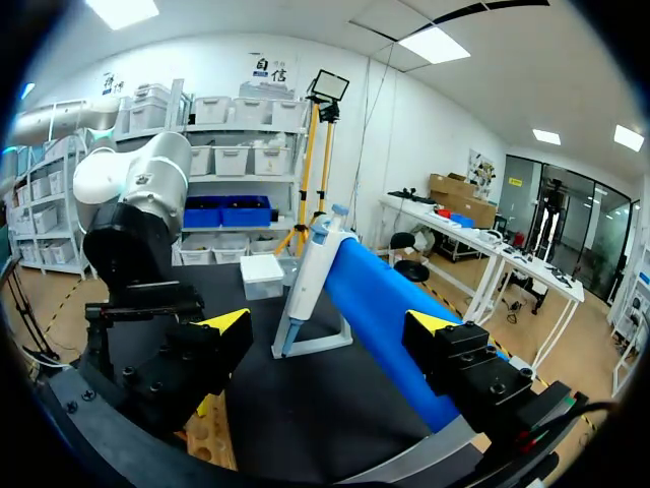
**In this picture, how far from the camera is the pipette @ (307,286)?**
23.5 centimetres.

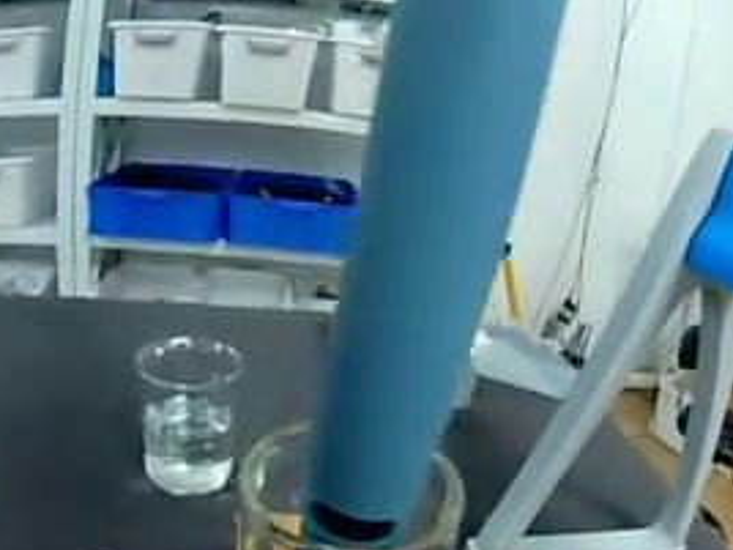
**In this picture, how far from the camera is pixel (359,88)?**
163.3 centimetres.

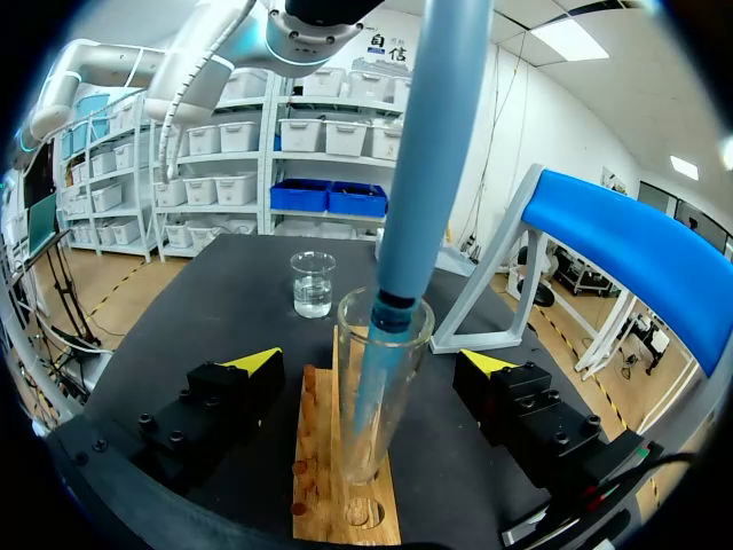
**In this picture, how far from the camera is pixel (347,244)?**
62.2 centimetres.

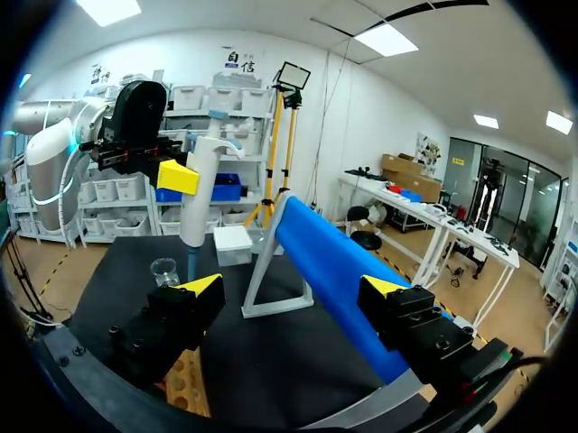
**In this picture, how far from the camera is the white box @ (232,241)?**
52.9 centimetres.

